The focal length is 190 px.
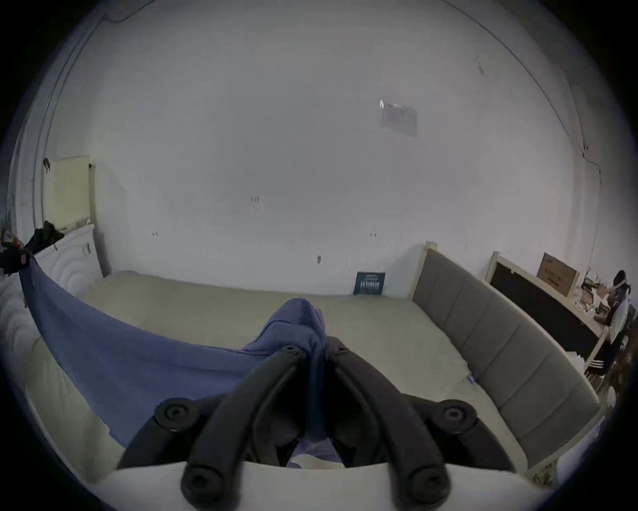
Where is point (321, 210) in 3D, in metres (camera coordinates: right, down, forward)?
(0.012, -0.220, 0.892)

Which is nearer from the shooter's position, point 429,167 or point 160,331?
point 160,331

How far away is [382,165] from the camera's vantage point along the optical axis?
2.745ft

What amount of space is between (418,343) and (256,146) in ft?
3.671

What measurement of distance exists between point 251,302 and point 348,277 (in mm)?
535

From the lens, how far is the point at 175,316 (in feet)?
2.121

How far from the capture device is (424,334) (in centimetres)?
70.1

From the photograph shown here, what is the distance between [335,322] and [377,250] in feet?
1.491

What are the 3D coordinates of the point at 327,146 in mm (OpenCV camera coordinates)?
(38, -509, 784)

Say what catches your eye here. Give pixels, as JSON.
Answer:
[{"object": "grey padded headboard", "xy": [483, 332]}]

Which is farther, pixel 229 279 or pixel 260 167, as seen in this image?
pixel 229 279

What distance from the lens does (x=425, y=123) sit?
0.756 metres

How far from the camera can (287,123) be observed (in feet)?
2.384

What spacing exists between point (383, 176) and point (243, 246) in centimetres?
79.1

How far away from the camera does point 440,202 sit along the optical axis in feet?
3.045

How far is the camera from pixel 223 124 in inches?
27.08

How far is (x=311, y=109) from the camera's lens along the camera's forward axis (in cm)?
71.0

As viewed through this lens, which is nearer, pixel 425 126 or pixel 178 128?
pixel 178 128
